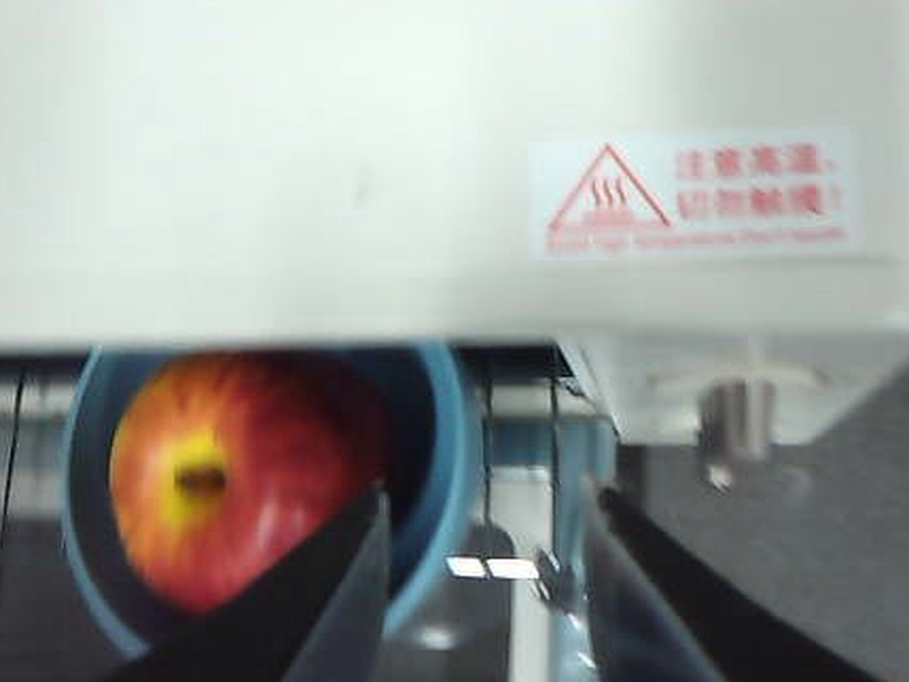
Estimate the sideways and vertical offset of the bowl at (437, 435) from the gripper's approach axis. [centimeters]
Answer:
1.5 cm to the left, then 4.7 cm down
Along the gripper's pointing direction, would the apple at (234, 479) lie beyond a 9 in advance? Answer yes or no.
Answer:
No
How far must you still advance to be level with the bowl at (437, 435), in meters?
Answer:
0.110 m
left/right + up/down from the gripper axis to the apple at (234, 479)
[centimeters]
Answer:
6.5 cm to the left, then 5.1 cm down
